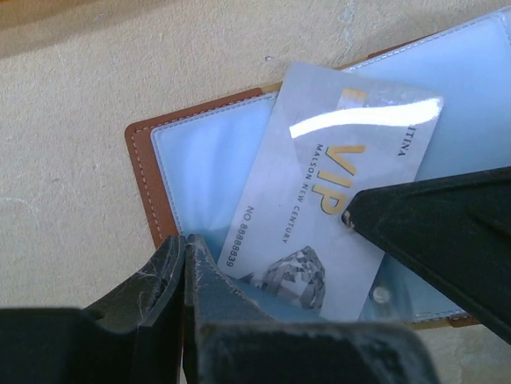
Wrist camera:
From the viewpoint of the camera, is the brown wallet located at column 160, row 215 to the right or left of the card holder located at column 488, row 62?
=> Left
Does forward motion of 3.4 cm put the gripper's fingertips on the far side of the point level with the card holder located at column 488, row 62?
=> No
